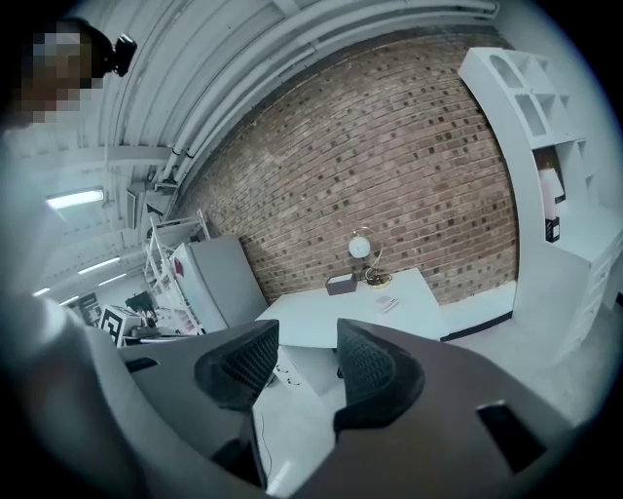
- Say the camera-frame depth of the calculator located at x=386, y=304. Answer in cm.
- 65.6 centimeters.
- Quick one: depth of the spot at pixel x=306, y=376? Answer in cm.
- 84.0 centimeters.
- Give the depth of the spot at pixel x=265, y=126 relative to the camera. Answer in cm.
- 104.0 centimeters.
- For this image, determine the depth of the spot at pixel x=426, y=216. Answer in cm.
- 78.2 centimeters.
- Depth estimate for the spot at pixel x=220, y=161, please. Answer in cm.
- 133.5 centimeters.
